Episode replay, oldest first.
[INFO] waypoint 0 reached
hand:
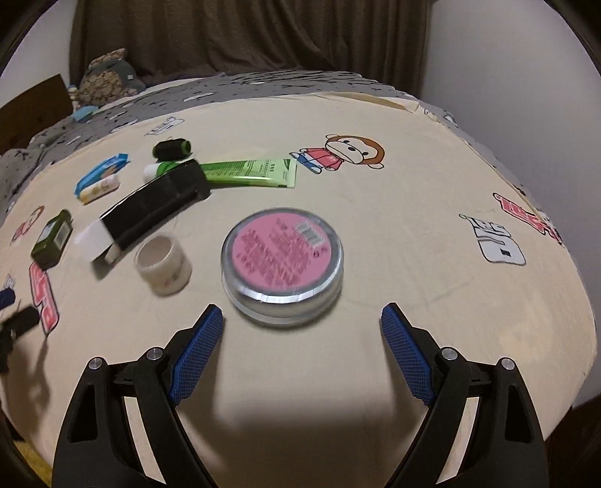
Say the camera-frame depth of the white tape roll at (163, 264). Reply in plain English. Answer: Depth: 11 centimeters.
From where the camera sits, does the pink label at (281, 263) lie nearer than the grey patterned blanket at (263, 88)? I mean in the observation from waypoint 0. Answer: Yes
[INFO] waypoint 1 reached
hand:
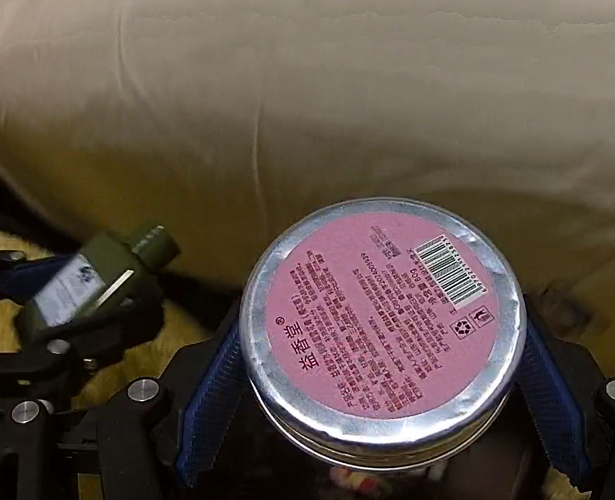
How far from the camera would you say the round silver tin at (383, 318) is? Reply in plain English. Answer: 9 centimeters, roughly.
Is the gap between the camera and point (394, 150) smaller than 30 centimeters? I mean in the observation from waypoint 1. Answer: Yes
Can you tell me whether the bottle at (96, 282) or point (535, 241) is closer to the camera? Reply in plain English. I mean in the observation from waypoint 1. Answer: Point (535, 241) is closer.
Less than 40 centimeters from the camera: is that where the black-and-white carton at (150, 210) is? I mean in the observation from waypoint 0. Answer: Yes
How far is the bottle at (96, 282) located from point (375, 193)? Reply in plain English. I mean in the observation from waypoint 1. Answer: Somewhere around 11 centimeters.
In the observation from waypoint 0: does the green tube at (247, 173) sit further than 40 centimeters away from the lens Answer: No
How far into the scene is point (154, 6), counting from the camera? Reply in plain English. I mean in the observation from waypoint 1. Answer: Roughly 16 centimeters.
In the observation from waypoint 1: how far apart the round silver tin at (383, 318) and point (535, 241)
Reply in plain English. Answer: Roughly 7 centimeters.
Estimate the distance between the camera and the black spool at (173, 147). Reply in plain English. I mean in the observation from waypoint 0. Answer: It's about 24 centimeters away.
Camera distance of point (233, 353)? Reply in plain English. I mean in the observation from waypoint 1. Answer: Depth: 10 centimeters.
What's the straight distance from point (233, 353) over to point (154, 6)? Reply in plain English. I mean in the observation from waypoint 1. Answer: Best guess: 15 centimeters.
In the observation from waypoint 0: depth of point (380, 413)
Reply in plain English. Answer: Around 9 centimeters.
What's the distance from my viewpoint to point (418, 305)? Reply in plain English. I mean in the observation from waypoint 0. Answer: Its depth is about 13 centimeters.
